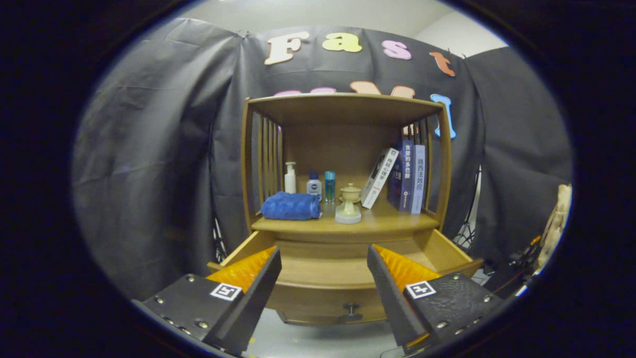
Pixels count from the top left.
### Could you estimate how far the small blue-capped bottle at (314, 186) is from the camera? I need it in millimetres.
Close to 685mm.

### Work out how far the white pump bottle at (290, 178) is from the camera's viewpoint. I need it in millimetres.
Estimated at 676mm.

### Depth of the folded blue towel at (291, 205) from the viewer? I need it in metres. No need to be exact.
I'd estimate 0.47m.

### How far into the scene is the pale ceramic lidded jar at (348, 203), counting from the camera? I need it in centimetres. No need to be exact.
The depth is 48cm.

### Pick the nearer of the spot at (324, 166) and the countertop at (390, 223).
The countertop at (390, 223) sits closer.

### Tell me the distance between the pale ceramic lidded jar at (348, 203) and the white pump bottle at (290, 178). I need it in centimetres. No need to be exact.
29cm

